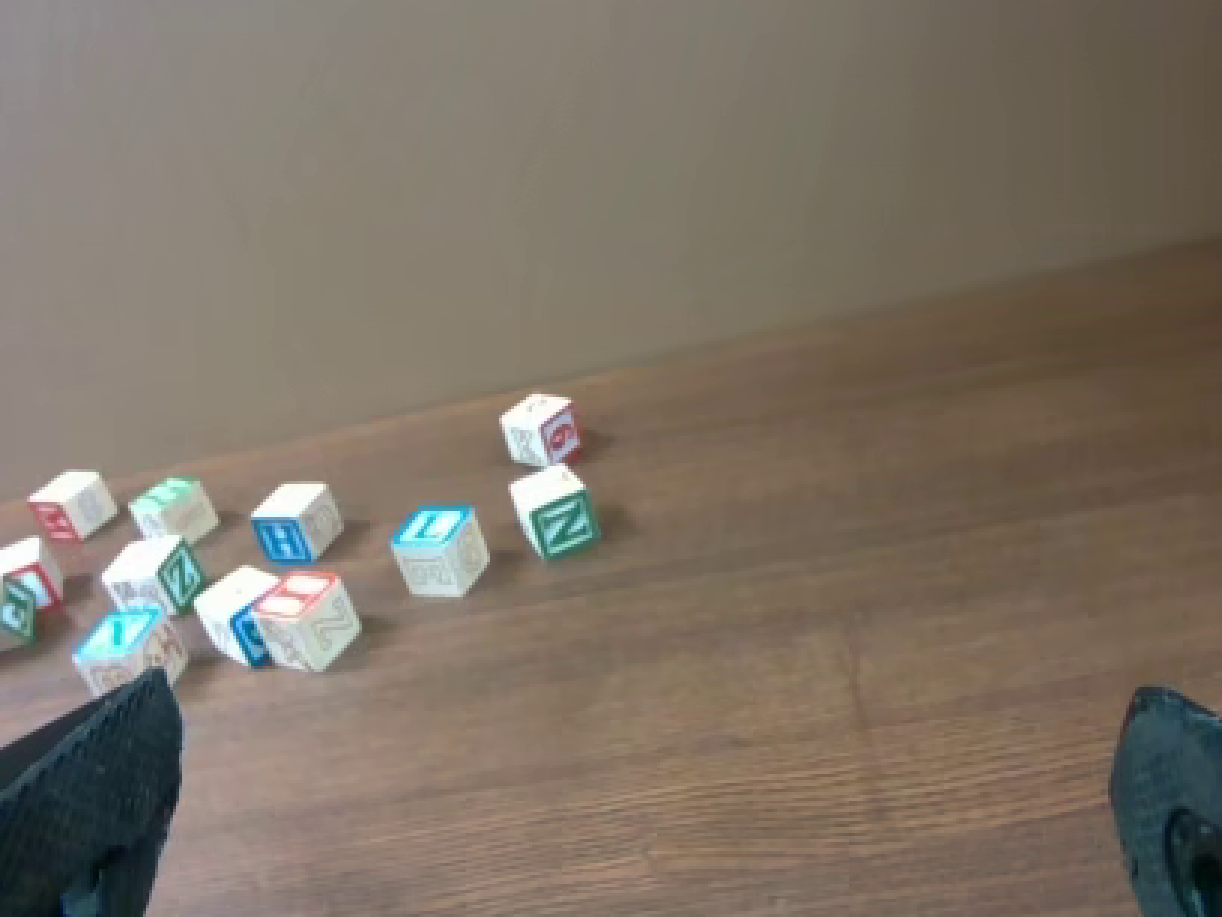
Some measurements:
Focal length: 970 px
1. Quick one: the airplane cube seen at [294, 518] wider than 9 centimeters?
no
2. Hey, can you tell me if the pale wooden cube seen at [309, 619] is narrower than 1.6 centimeters?
no
3. Horizontal centring check: should the airplane cube seen at [294, 518] move left or right, with the camera held still?
right
